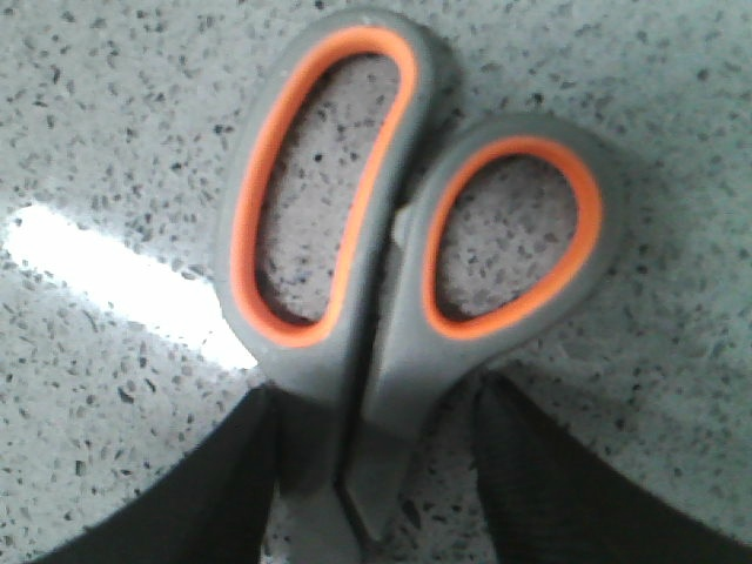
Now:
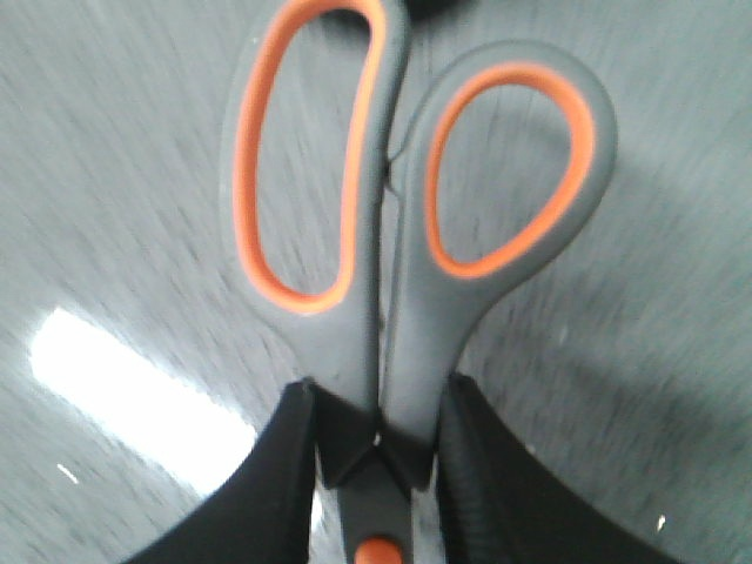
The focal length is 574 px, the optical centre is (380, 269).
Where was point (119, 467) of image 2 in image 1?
out of view
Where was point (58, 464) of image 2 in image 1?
out of view
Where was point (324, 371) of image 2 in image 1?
moved
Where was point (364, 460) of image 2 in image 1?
moved
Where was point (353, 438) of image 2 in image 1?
moved
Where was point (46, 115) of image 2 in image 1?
out of view
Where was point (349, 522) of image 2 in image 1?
moved
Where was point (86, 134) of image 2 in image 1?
out of view
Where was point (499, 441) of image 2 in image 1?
on the gripper
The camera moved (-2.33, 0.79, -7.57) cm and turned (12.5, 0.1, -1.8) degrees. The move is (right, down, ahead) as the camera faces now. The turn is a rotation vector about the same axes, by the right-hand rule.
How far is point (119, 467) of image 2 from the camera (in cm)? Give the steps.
Match in image 1: out of view, so can't triangulate
Estimated depth ≈ 19.5 cm
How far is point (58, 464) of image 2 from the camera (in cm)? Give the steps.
Match in image 1: out of view, so can't triangulate
Estimated depth ≈ 19.6 cm
